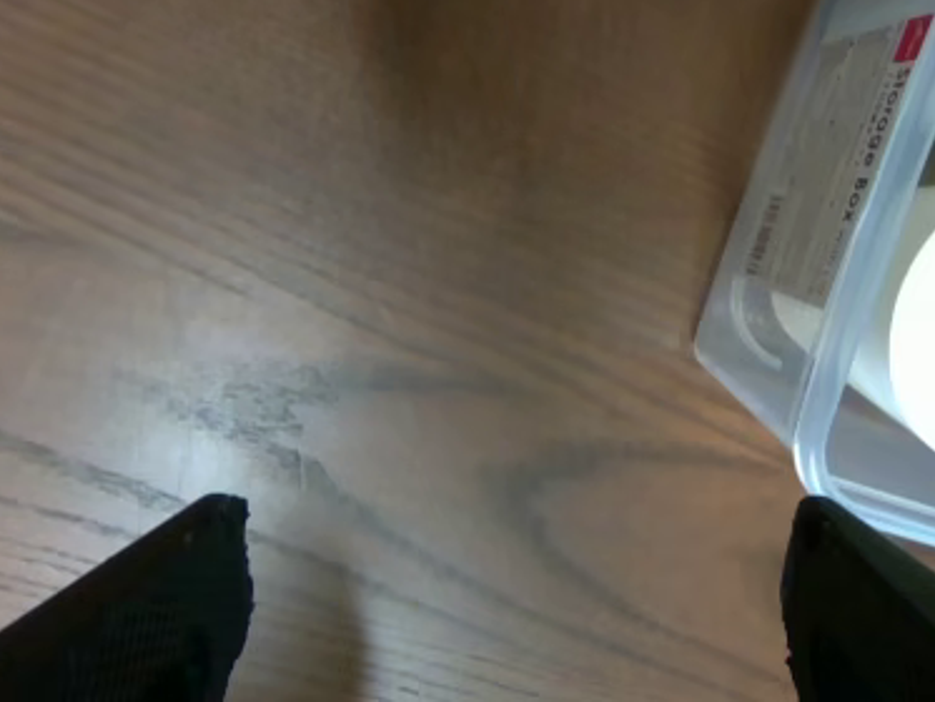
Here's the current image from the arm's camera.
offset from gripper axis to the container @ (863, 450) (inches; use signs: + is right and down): [3.8, 2.8]
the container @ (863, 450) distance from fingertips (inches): 6.3
